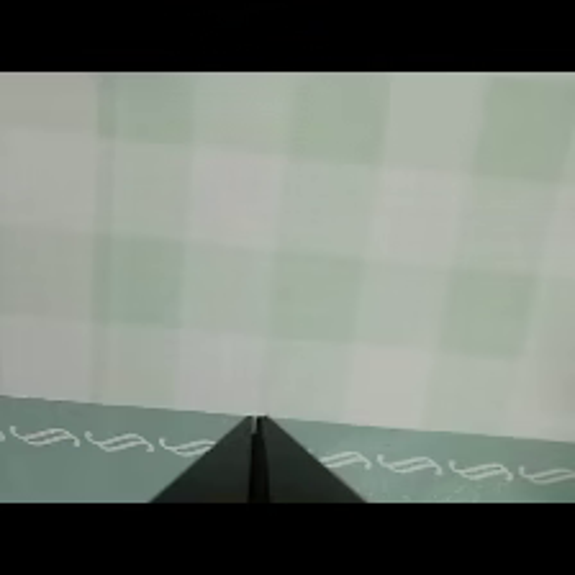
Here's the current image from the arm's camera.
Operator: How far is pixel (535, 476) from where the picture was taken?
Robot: About 29.1 cm.
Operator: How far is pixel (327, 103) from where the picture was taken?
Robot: About 25.6 cm.
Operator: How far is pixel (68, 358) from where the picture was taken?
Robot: About 28.0 cm.
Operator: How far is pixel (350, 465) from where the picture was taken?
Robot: About 29.0 cm.
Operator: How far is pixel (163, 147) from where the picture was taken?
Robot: About 26.0 cm.
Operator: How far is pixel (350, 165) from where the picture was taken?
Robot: About 26.3 cm.
